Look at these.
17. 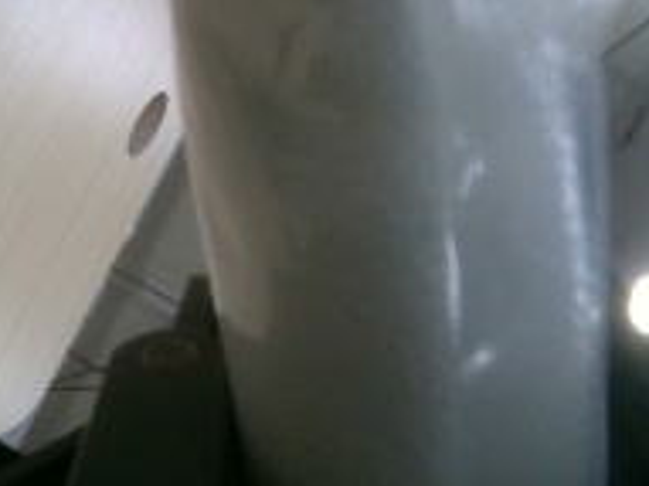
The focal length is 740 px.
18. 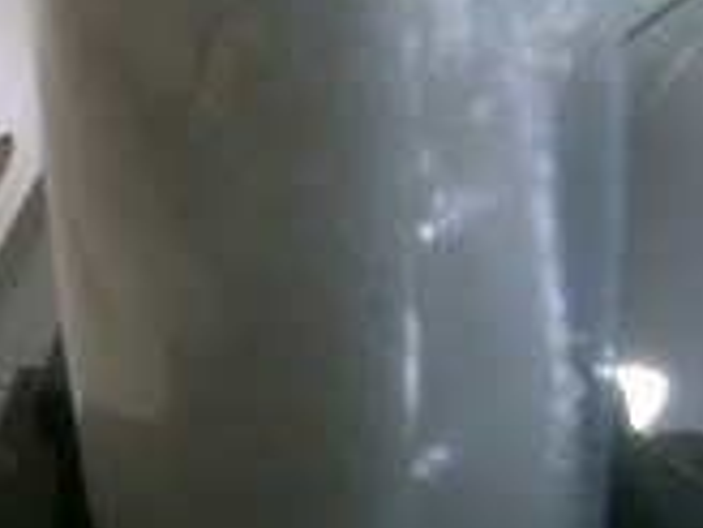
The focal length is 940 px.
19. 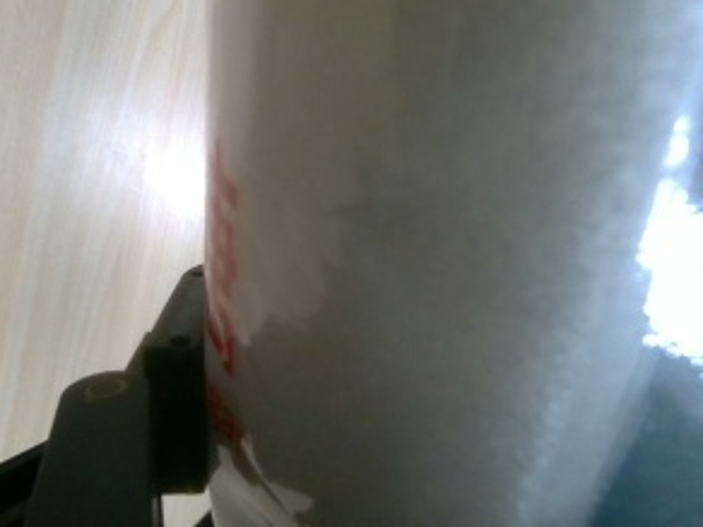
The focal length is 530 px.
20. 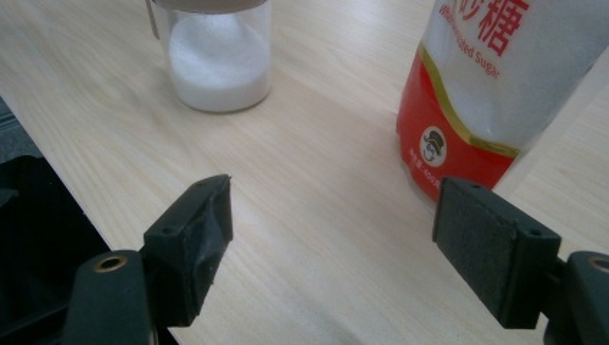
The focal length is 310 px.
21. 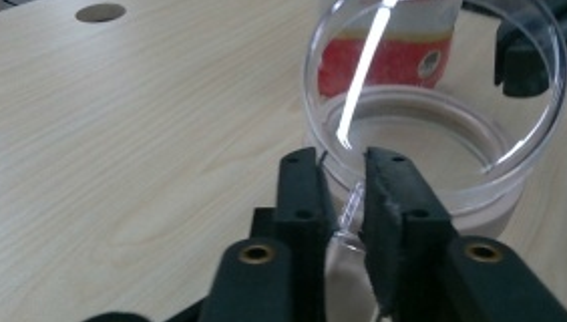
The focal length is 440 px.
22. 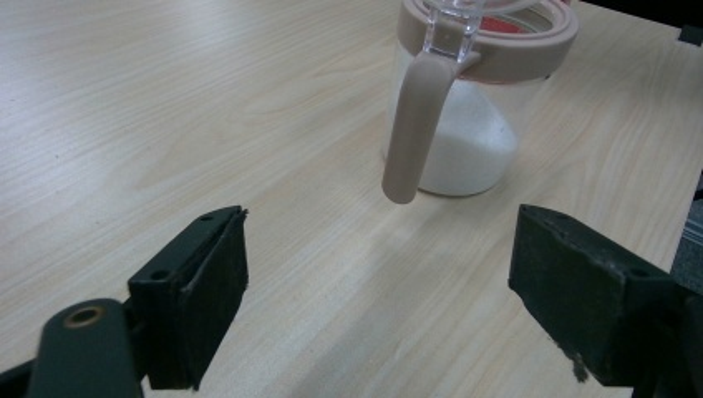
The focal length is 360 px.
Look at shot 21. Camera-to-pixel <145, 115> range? 0.322 meters
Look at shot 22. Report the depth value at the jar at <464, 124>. 0.174 meters
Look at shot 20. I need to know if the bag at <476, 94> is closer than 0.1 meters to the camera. nope
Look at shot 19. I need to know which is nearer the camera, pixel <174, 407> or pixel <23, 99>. pixel <174, 407>
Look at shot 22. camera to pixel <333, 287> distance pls 0.169 meters
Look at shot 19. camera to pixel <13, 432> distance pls 0.191 meters
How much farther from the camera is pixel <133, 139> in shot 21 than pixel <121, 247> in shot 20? 0.142 meters
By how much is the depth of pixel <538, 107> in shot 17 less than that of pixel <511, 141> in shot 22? 0.132 meters
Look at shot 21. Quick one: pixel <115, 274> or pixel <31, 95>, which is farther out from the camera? pixel <31, 95>
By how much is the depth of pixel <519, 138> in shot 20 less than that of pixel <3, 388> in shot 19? 0.052 meters
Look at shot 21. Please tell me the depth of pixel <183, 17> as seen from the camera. 0.451 meters
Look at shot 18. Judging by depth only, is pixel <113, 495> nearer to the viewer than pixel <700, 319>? yep
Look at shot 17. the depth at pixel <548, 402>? 0.067 meters
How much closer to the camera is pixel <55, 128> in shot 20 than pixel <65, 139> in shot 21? 0.081 meters
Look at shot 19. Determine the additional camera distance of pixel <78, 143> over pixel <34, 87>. 0.027 meters
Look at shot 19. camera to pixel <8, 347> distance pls 0.181 meters
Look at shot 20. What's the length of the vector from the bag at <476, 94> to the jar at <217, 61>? 0.158 meters
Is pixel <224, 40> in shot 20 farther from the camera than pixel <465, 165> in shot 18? yep
